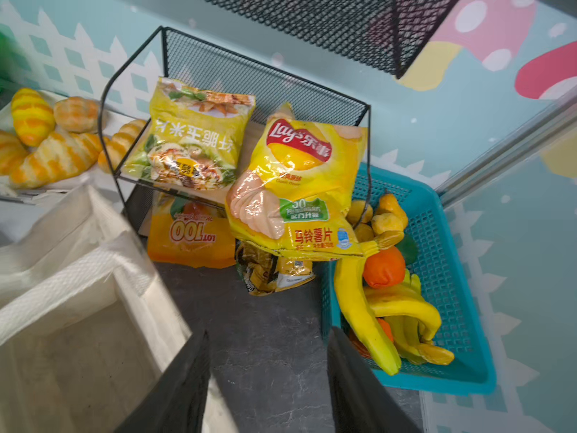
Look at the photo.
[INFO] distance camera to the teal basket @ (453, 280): 46 cm
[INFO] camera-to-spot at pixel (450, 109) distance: 42 cm
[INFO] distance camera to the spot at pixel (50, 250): 17 cm
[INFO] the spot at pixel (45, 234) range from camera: 16 cm
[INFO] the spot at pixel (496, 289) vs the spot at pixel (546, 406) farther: the spot at pixel (496, 289)
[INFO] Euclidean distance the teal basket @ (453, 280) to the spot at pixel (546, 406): 17 cm
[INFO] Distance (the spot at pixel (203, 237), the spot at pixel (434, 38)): 42 cm
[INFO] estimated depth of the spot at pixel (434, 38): 34 cm
